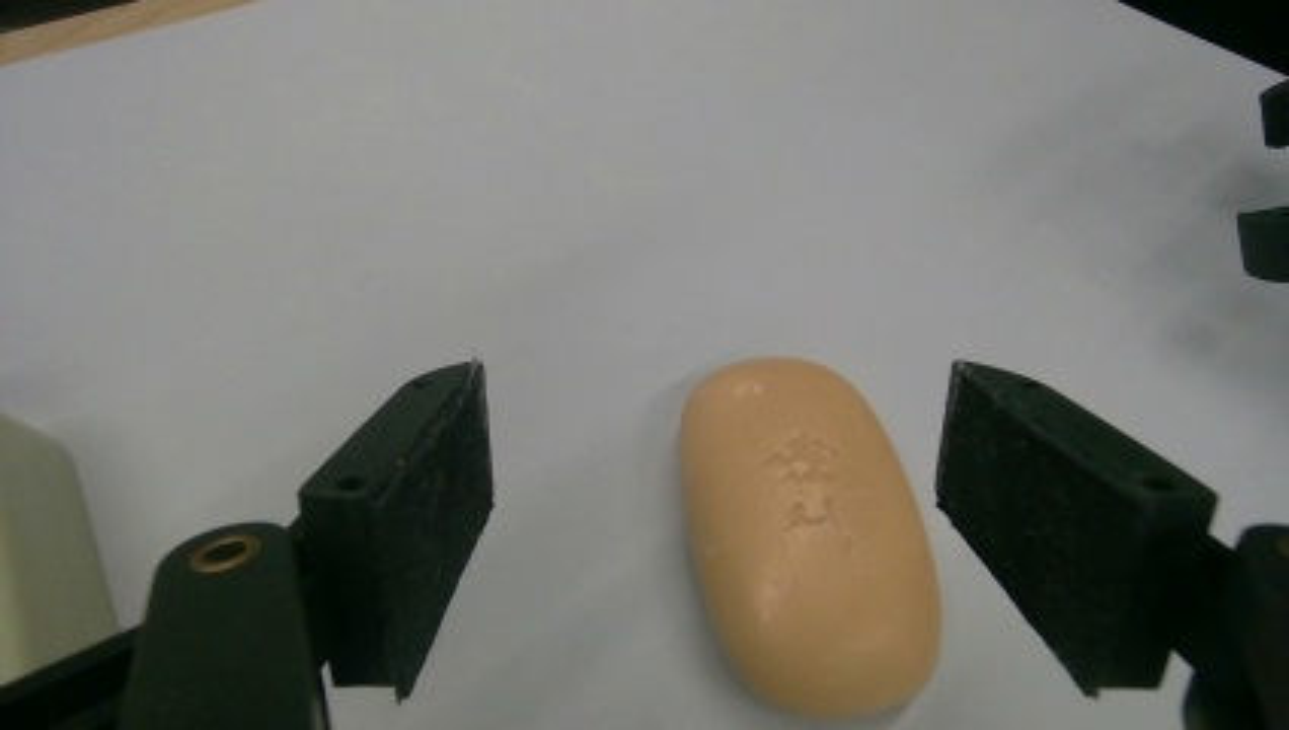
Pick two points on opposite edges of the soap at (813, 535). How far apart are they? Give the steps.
Physical size ≈ 5.7 cm
Endpoints: (694, 575), (916, 501)
Size in pixels = √((916 − 694)² + (575 − 501)²) = 234 px
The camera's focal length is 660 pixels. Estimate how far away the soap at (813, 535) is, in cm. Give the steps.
Depth = focal length × physical size ÷ size in pixels = 660 × 5.7 ÷ 234 = 16.1 cm
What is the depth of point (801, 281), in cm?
23.1
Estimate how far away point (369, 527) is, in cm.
6.5
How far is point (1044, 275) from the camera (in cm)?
23.9
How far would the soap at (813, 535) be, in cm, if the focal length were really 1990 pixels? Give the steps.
Depth = focal length × physical size ÷ size in pixels = 1990 × 5.7 ÷ 234 = 48.5 cm
